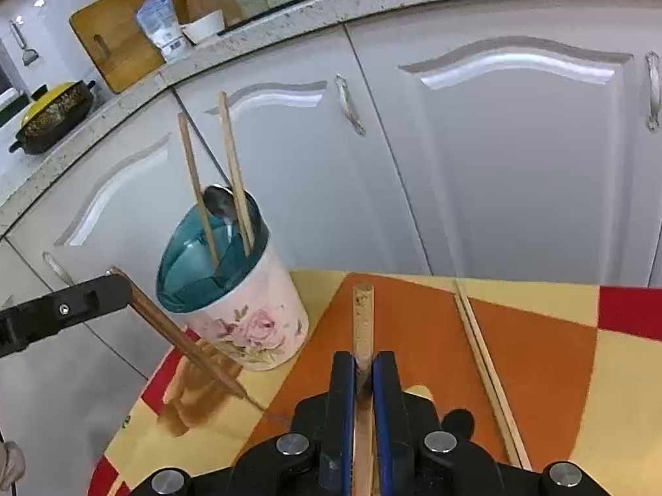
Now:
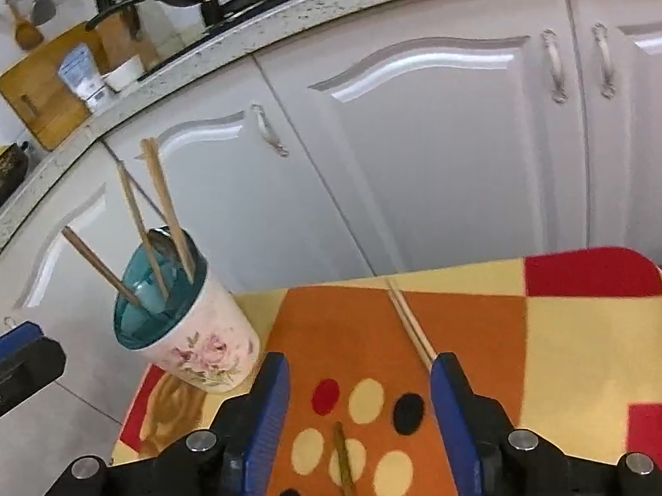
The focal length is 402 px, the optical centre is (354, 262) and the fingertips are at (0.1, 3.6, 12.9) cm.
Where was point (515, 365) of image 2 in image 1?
[576, 398]
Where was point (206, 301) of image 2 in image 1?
[261, 273]
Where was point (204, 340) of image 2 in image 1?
[251, 315]
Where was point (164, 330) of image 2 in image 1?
[210, 297]
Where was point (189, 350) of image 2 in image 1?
[234, 323]
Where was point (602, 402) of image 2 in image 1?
[654, 454]
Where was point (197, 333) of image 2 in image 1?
[246, 307]
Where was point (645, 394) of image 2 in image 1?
out of view
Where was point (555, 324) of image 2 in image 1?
[622, 362]
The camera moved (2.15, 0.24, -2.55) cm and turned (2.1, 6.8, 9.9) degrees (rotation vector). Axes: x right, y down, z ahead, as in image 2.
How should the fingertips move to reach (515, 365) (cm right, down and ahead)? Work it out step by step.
Match in image 1: (576, 398)
Lens distortion: too large to triangulate
Depth ≈ 29.2 cm
Right of the camera ≈ 12.7 cm
Down from the camera ≈ 8.2 cm
From the fingertips = (right, down, depth) - fingertips = (12.7, 8.2, 29.2) - (0.1, 3.6, 12.9) = (12.6, 4.6, 16.3) cm
Is that point where the fingertips would close? no
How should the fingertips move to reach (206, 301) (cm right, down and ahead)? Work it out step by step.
Match in image 1: (261, 273)
Lens distortion: small
With the camera's turn undone = (261, 273) rotated by (-2.1, -6.8, -9.9) degrees = (214, 309)
Shift in x = 214 - 206 = 8 px, too small to triangulate
Depth ≈ 33.3 cm
Right of the camera ≈ -12.9 cm
Down from the camera ≈ 3.4 cm
From the fingertips = (right, down, depth) - fingertips = (-12.9, 3.4, 33.3) - (0.1, 3.6, 12.9) = (-13.0, -0.2, 20.4) cm
Is that point where the fingertips would close? no
